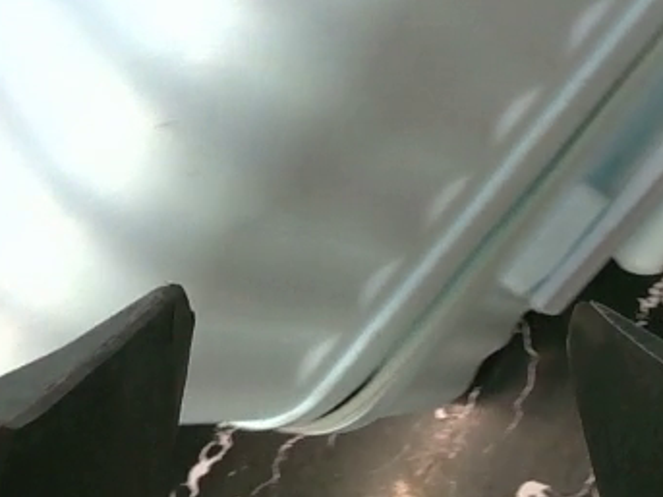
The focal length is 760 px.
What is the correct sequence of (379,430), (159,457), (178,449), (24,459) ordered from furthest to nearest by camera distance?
(178,449) → (379,430) → (159,457) → (24,459)

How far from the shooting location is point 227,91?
15.4 cm

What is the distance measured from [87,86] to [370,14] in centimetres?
6.4

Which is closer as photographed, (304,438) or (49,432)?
(49,432)

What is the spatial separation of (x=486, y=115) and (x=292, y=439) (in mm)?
263

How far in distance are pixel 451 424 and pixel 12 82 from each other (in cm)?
25.8

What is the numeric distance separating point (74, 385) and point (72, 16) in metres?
0.107

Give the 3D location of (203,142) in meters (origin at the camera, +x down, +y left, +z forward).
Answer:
(-0.022, 0.026, 0.155)

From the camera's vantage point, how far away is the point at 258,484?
41.9 cm

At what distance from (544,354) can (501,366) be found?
21 millimetres

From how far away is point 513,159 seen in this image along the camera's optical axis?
0.696ft

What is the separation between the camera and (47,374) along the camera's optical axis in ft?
0.350

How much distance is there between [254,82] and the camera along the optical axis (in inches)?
6.07

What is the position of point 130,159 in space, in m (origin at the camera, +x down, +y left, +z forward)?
(-0.018, 0.041, 0.158)

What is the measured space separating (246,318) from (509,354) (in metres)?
0.195

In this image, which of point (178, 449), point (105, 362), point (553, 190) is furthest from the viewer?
point (178, 449)

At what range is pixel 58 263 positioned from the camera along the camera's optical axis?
16.8 centimetres

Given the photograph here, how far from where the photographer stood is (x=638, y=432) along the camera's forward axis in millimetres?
108

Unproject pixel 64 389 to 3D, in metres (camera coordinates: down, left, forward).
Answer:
(0.018, 0.034, 0.100)

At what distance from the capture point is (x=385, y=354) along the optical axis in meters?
0.240

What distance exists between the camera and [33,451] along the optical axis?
90mm

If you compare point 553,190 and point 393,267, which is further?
point 553,190

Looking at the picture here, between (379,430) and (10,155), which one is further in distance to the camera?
(379,430)
